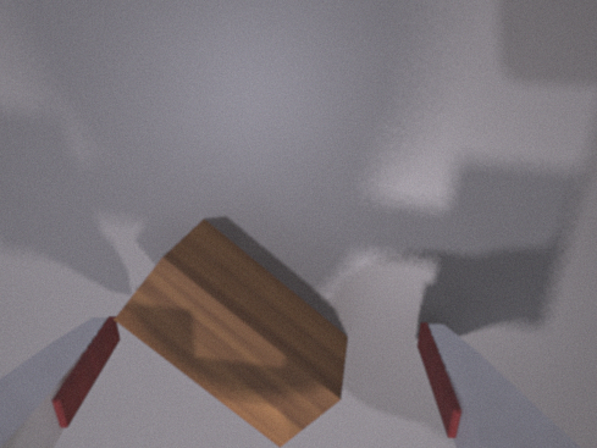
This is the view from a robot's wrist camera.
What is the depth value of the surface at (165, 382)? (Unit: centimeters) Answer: 16.3 cm.
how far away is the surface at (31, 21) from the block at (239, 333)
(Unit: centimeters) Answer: Somewhere around 10.5 cm.
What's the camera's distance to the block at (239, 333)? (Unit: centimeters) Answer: Roughly 11.4 cm.
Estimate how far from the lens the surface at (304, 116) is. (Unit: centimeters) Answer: About 11.9 cm from the camera.
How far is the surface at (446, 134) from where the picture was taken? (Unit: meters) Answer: Approximately 0.114 m.
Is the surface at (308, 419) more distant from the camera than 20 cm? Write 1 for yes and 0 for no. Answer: 0
